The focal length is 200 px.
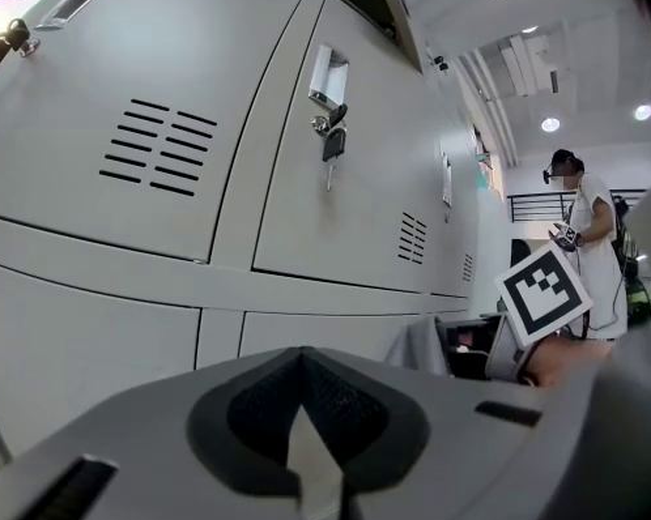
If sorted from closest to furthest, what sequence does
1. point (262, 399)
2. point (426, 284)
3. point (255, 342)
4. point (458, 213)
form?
point (262, 399)
point (255, 342)
point (426, 284)
point (458, 213)

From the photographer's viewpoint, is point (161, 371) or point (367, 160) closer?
point (161, 371)

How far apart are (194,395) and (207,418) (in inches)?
0.60

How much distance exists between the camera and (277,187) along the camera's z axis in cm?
14.3

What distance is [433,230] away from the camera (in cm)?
30.6

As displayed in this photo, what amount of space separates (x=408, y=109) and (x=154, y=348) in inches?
16.68

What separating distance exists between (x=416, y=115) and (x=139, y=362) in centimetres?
45.7

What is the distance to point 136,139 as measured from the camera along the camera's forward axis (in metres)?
0.079

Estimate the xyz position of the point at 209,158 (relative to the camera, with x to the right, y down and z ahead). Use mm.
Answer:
(-77, -70, 110)

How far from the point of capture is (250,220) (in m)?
0.132

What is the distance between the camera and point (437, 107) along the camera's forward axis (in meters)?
0.340

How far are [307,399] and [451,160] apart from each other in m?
0.492

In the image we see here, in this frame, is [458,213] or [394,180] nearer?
[394,180]

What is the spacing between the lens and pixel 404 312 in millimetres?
262

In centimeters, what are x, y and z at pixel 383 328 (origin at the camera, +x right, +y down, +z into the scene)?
(7.2, 8.4, 23.5)

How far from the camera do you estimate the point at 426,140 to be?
11.59 inches

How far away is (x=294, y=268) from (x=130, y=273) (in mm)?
117

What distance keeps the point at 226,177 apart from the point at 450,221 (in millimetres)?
390

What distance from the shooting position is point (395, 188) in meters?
0.235

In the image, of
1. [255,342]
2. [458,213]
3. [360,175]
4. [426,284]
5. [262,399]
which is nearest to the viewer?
[262,399]

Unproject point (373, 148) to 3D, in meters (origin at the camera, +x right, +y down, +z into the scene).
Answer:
(0.058, -0.128, 0.208)

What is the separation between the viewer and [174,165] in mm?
97
